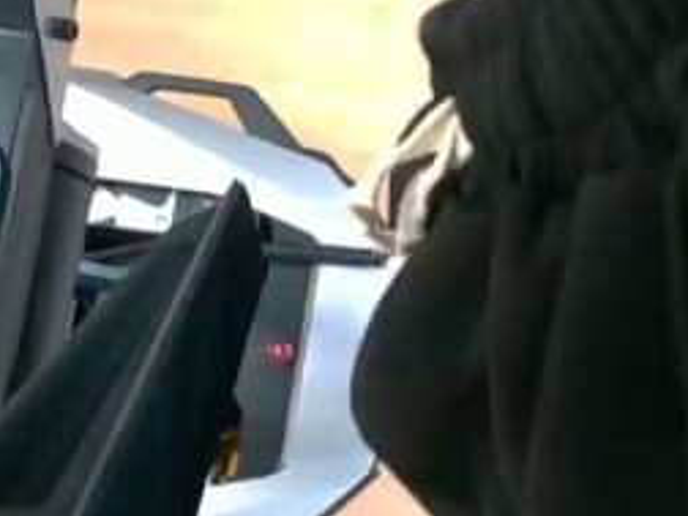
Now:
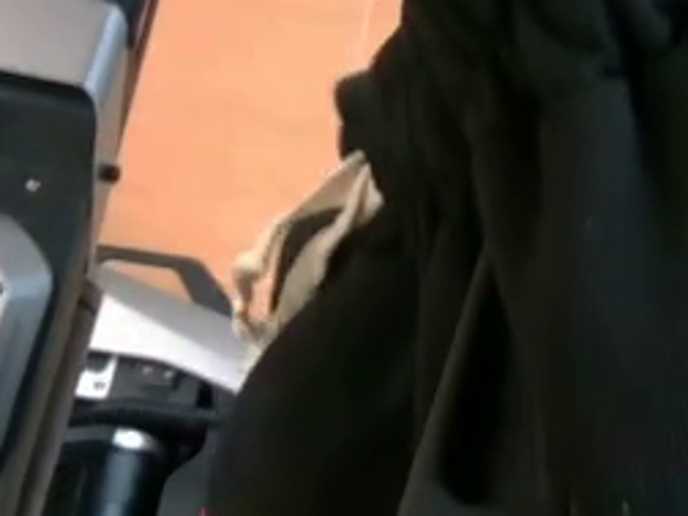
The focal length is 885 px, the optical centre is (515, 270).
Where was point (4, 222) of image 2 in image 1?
out of view
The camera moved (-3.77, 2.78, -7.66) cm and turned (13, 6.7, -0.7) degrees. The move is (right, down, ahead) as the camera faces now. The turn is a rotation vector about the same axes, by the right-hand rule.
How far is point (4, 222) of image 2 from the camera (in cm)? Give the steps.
In image 1: out of view, so can't triangulate
Depth by eye ≈ 41.9 cm
